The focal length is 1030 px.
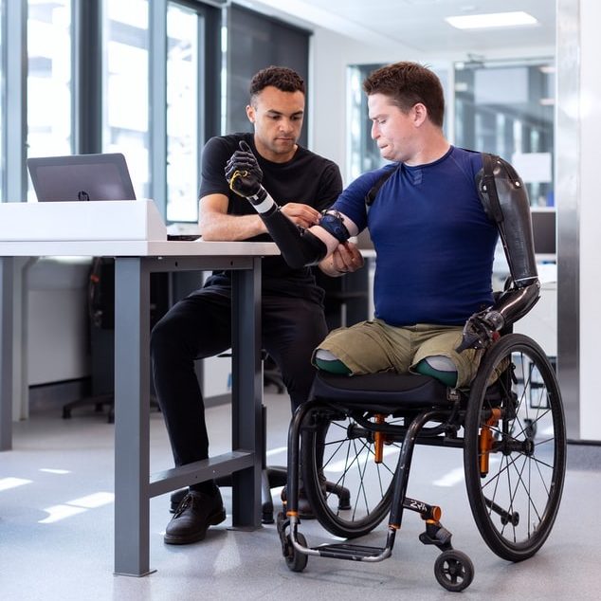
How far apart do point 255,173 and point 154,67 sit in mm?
4139

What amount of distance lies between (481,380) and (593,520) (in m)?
0.94

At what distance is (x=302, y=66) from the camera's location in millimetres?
7922

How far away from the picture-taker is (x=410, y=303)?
239 cm

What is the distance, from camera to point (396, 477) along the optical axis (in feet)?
7.09

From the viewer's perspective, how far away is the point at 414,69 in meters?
2.43

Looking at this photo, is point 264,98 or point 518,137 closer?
point 264,98

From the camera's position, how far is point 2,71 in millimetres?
4824

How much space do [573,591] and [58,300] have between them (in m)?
3.47

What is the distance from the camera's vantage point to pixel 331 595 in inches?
85.7

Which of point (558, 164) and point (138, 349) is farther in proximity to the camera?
point (558, 164)

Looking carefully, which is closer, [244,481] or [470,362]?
[470,362]

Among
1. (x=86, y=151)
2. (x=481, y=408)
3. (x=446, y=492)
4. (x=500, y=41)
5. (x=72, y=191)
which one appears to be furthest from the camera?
(x=500, y=41)

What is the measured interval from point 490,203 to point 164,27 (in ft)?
13.8

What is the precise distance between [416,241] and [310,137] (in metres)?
5.76

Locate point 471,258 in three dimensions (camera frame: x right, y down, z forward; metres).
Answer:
(0.39, -0.10, 2.37)

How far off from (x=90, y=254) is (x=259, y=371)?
24.8 inches

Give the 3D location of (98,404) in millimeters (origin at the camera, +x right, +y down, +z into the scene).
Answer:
(-963, 494, 4922)

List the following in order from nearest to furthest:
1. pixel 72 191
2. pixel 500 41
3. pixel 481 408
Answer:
pixel 481 408 < pixel 72 191 < pixel 500 41

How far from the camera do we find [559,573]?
235 centimetres

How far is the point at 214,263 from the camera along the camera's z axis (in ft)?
8.20

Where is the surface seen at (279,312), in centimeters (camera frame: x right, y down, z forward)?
(-6, 3, 281)

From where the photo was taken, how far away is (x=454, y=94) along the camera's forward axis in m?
8.32
